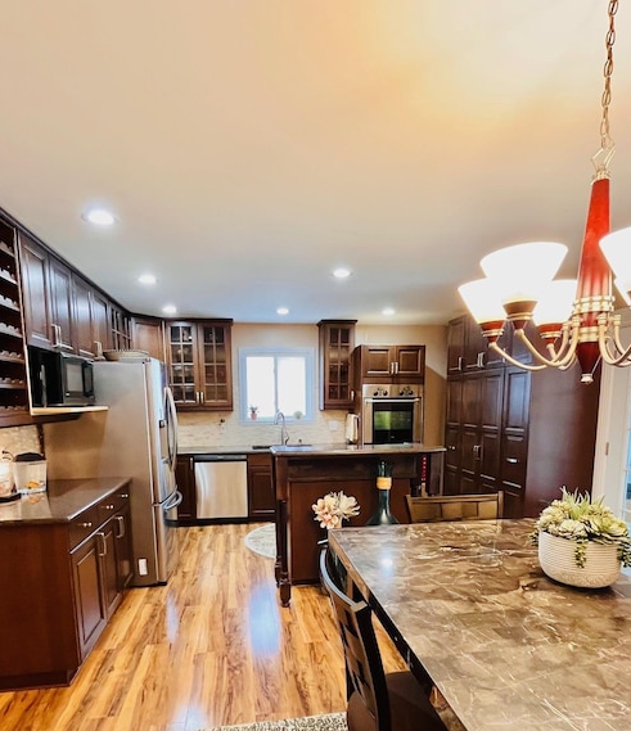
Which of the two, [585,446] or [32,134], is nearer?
[32,134]

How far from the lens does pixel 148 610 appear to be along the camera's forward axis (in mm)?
2651

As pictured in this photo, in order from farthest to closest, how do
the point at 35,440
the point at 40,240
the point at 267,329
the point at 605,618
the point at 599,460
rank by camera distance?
the point at 267,329, the point at 599,460, the point at 35,440, the point at 40,240, the point at 605,618

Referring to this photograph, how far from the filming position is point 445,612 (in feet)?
3.62

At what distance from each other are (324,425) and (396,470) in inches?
87.2

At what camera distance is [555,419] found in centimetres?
343

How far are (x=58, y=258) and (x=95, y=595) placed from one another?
2.17 metres

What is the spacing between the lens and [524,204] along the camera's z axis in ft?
7.00

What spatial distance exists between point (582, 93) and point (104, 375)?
10.1ft

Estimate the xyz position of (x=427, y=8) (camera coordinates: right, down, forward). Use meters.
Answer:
(0.27, -0.86, 1.05)

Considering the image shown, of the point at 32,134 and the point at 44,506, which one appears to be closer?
the point at 32,134

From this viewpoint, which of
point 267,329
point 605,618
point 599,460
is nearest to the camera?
point 605,618

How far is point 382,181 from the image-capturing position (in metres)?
1.86

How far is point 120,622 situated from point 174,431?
58.2 inches

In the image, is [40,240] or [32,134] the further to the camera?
[40,240]

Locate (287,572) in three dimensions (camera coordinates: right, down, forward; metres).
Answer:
(-0.23, 1.63, 2.96)

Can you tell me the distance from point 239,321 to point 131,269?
2.23m

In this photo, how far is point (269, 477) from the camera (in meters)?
4.60

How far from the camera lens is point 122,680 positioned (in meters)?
1.95

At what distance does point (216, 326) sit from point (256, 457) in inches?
66.0

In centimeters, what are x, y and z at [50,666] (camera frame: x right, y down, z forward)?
(-139, 158, 189)

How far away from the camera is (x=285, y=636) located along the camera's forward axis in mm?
2376

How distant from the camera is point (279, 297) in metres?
3.88
